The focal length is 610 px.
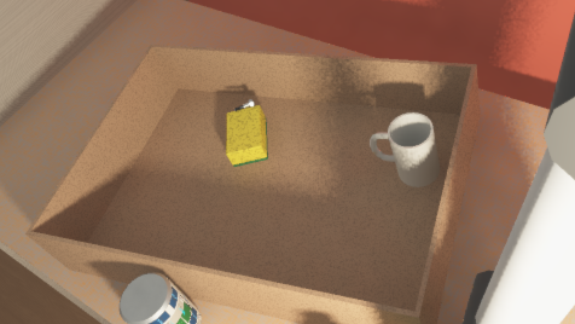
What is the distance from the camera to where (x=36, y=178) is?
1205 millimetres

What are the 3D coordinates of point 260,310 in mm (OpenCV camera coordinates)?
(-36, 207, 887)

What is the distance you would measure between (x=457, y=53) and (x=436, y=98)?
0.651ft

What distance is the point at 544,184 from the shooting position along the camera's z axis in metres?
0.385

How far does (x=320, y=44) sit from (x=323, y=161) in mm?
290

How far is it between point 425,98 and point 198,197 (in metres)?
0.416

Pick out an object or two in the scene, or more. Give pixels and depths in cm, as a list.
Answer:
- mug (412,160): 88.7 cm

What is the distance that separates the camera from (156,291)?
2.773ft

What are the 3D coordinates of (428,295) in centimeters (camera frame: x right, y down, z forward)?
(17.0, 16.1, 74.3)

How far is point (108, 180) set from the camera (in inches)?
43.11

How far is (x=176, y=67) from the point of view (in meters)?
1.174

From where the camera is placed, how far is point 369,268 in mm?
889

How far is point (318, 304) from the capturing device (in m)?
0.783

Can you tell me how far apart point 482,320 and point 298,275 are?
0.350 m

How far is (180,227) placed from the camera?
40.66 inches
